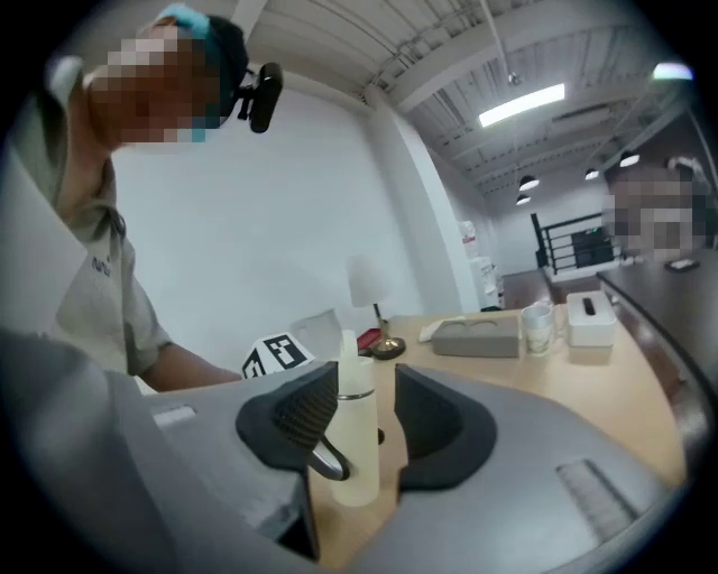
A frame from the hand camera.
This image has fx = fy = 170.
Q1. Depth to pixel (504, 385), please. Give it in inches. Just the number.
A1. 10.3

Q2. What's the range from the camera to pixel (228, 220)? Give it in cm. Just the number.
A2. 55.0

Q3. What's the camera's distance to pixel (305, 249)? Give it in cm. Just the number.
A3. 75.6

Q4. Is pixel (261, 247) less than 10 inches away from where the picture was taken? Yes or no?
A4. No

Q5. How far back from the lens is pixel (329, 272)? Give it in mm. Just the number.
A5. 816

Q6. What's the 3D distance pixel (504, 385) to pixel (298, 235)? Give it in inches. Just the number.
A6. 34.7

